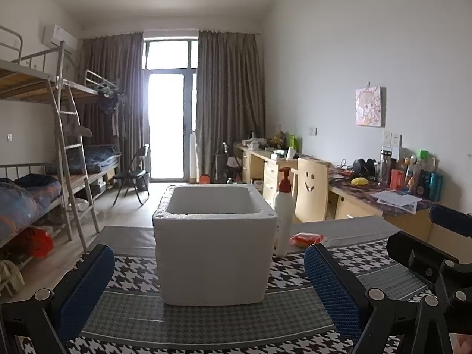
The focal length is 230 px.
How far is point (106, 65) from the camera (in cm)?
337.8
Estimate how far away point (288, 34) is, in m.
2.564
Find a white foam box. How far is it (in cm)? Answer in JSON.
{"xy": [214, 232], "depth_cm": 30.0}
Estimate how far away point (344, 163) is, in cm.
165.8
